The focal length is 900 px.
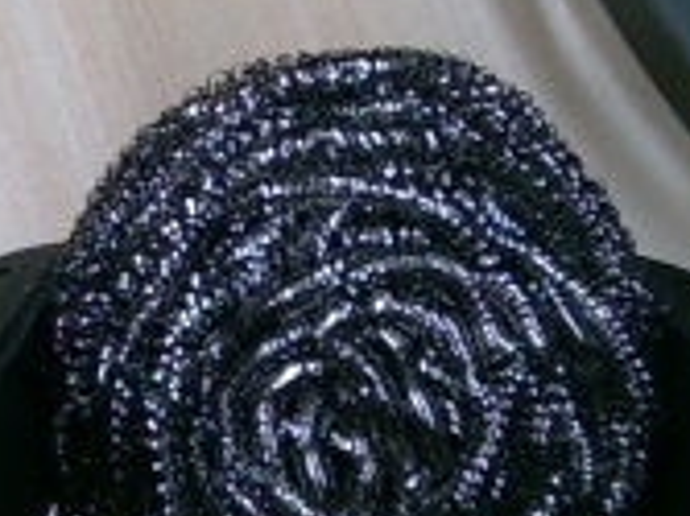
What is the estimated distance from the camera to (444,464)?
0.07 m

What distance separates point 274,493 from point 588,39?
4.70 inches

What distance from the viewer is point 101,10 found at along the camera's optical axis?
153 mm

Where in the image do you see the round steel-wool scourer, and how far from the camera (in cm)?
[357, 381], 6.5 cm

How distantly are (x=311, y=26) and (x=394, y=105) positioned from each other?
8.9 centimetres

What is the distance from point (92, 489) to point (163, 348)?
14mm

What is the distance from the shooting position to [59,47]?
0.498 ft

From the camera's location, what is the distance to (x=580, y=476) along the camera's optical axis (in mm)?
70

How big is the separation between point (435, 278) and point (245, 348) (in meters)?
0.01

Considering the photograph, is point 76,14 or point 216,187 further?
point 76,14

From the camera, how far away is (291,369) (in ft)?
0.21

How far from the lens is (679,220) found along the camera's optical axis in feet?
0.53

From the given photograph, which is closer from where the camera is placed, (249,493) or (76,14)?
(249,493)

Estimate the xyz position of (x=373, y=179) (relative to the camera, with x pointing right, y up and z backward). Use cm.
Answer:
(0.2, 0.6, -6.9)

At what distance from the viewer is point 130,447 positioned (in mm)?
66

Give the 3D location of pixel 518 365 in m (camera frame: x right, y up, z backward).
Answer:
(0.012, -0.008, -0.068)

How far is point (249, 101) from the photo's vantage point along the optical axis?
73 mm
